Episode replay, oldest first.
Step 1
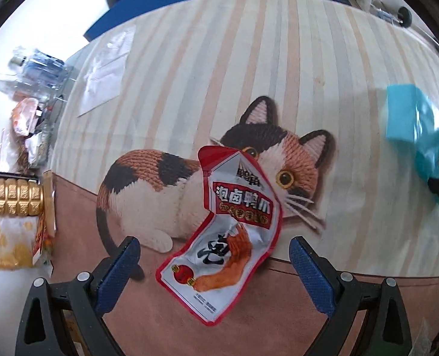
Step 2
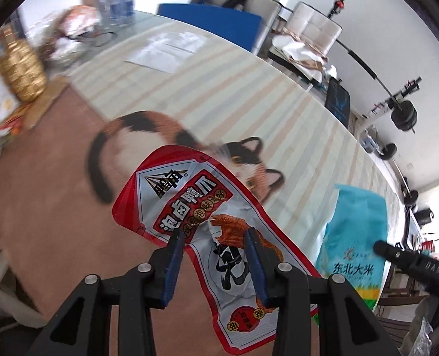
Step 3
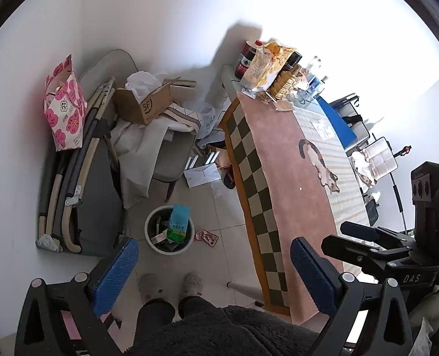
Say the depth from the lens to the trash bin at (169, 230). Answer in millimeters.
855 mm

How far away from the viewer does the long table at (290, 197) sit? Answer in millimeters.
605 mm

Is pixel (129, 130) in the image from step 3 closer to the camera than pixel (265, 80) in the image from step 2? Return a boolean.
False

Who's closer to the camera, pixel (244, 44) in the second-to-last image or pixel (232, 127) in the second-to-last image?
Pixel (232, 127) in the second-to-last image

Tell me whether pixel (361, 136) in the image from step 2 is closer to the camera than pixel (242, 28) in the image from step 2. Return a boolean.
False

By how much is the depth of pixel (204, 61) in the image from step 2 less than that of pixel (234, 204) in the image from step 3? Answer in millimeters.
939 mm

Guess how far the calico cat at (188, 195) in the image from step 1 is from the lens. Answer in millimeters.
186 mm

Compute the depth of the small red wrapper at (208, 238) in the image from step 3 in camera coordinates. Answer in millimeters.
1150 mm

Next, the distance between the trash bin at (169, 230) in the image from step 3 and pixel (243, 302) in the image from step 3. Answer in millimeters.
728 mm

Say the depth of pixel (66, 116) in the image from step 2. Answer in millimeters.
252 mm

